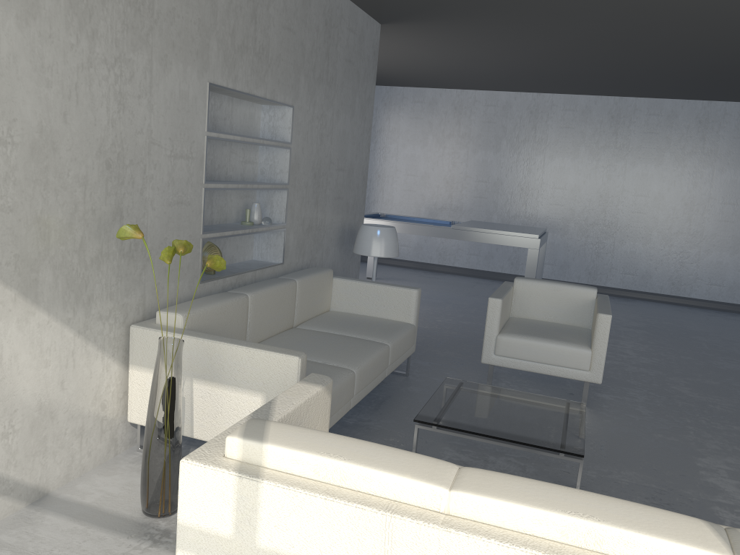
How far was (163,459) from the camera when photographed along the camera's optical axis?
2308 mm

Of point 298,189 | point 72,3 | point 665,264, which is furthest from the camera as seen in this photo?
point 665,264

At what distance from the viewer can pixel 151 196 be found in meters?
2.79

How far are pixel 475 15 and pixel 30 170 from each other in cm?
350

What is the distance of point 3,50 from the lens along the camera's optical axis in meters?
2.02

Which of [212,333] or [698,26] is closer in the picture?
[212,333]

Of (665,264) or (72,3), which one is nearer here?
(72,3)

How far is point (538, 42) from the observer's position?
211 inches

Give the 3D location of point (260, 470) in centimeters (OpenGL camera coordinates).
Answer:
(-26, -46, -154)

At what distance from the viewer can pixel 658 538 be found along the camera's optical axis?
129 cm

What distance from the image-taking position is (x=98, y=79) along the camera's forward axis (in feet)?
7.90

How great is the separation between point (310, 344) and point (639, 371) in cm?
281

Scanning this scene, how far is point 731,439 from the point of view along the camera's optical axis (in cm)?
364

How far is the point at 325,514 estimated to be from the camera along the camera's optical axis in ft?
4.76

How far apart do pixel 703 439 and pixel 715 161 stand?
523cm

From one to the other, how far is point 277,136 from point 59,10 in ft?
6.12

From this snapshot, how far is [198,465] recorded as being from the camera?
5.10ft

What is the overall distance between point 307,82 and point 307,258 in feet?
3.84

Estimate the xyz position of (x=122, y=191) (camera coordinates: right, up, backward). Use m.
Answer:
(-1.01, 0.35, -2.61)

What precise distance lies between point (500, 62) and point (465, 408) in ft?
14.2

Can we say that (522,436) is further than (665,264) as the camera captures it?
No

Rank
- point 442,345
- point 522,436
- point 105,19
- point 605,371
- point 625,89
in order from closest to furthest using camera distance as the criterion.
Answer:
point 105,19, point 522,436, point 605,371, point 442,345, point 625,89

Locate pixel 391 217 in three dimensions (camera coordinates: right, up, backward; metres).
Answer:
(0.26, 0.72, -7.68)
